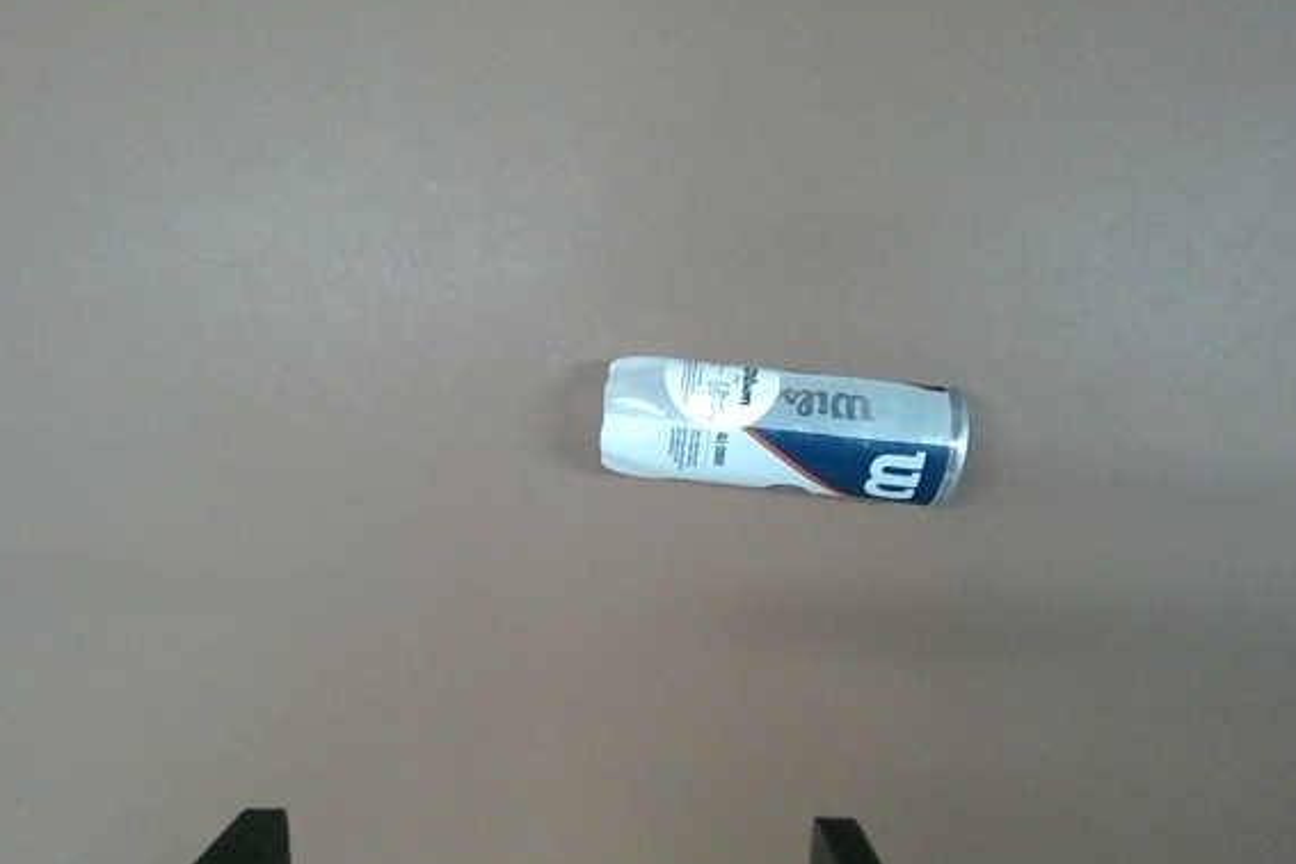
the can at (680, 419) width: 7 centimetres
